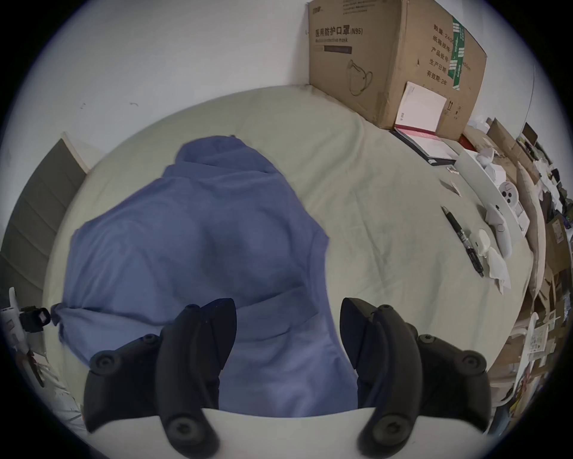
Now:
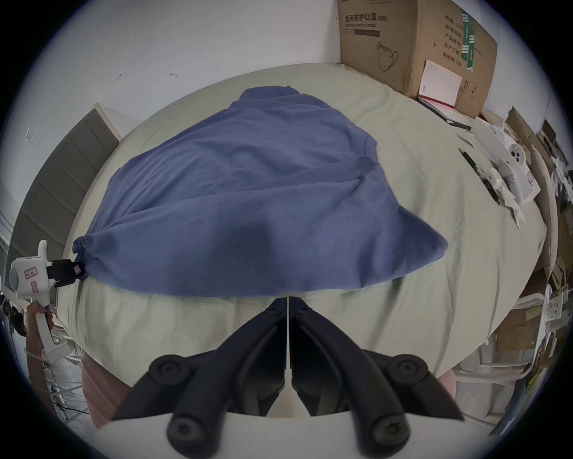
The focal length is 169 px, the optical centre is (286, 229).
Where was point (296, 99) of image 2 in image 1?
[236, 161]
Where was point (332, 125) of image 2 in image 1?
[272, 212]
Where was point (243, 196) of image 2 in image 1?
hidden
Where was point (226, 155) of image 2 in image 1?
[155, 259]
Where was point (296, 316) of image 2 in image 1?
on the gripper
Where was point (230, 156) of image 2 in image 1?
[158, 261]
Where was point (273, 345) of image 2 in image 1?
on the gripper
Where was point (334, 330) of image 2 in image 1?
on the gripper
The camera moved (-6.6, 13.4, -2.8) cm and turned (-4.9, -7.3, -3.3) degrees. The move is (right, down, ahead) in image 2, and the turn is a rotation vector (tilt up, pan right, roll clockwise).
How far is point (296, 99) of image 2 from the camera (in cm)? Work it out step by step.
In image 1: (236, 161)
Lens distortion: too large to triangulate
Estimated depth ≈ 29.2 cm
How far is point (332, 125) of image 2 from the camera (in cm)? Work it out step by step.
In image 1: (272, 212)
Lens distortion: too large to triangulate
Estimated depth ≈ 24.2 cm
